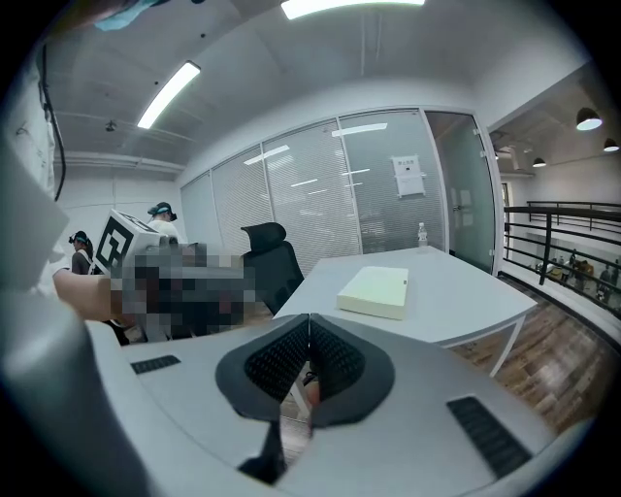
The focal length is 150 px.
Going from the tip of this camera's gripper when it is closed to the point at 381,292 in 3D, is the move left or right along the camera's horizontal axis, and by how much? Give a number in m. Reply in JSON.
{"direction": "right", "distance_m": 0.261}

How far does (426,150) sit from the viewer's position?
4.268ft

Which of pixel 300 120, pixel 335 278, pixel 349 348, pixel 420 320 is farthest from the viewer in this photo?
pixel 300 120

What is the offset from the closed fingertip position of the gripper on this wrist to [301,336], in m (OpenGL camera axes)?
(-0.001, -0.013, 0.011)

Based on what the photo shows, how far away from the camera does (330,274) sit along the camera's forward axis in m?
0.931

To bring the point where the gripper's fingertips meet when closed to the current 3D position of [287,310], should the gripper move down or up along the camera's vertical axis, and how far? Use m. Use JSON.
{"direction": "down", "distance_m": 0.224}

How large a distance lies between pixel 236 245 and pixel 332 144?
6.644 feet

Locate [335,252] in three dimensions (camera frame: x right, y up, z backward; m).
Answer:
(0.294, -0.095, -1.817)

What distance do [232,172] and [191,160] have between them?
131.8 centimetres

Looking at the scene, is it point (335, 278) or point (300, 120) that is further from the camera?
point (300, 120)

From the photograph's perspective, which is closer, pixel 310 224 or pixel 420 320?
pixel 420 320

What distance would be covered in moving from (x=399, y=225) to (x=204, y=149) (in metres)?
3.453

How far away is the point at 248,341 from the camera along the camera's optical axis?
0.217ft

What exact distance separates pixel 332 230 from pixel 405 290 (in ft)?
4.469

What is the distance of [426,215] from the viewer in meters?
1.465

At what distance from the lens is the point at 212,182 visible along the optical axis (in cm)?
216.1

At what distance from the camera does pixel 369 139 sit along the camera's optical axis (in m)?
1.468

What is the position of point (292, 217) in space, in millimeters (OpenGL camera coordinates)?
(-250, 357, -1887)

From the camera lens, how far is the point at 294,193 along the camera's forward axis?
1823 millimetres

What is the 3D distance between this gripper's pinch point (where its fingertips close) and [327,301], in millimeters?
548

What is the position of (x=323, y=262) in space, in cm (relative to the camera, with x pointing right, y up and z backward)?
(10.1, -14.8, -123.8)

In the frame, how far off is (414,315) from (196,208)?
338.3cm

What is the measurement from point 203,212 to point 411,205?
329.4 cm

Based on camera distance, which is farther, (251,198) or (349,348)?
(251,198)

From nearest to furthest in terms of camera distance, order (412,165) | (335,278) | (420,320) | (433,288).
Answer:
(420,320)
(433,288)
(335,278)
(412,165)

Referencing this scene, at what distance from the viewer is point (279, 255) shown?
983mm

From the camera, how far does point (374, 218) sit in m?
1.643
